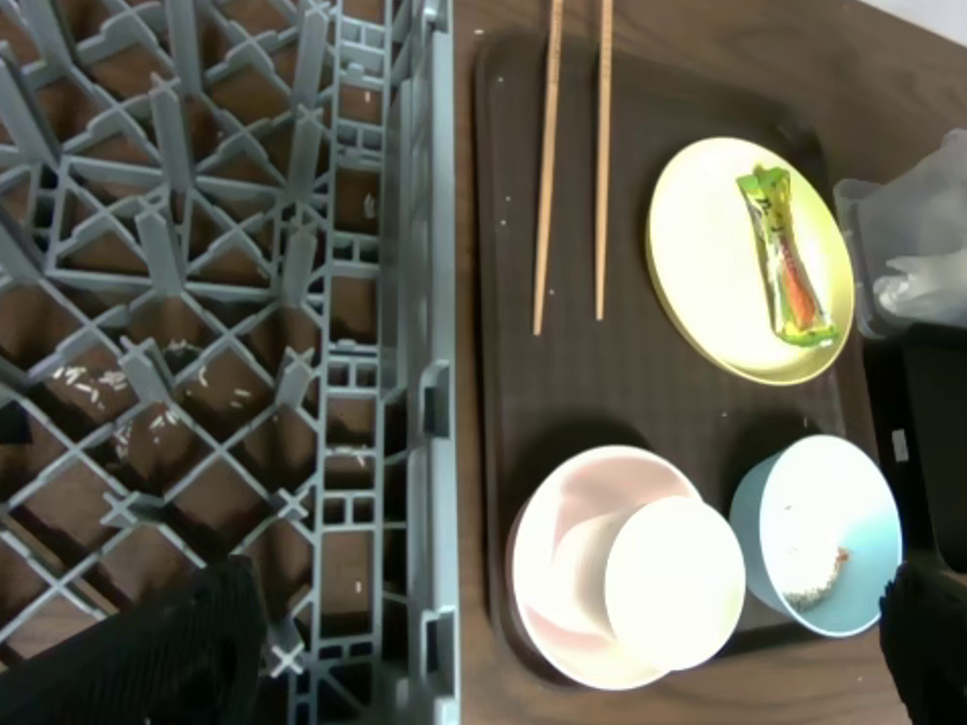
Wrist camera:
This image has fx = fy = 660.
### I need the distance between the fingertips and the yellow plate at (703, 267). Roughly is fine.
Around 0.40 metres

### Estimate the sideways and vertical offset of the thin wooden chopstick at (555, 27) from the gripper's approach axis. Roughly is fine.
Left by 0.01 metres, up by 0.08 metres

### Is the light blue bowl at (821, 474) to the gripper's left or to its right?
Right

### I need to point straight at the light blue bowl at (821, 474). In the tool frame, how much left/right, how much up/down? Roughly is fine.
Right by 0.16 metres, down by 0.19 metres

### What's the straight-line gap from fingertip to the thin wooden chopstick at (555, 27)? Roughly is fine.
Around 0.44 metres

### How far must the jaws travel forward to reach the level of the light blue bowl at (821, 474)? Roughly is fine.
Around 0.29 metres

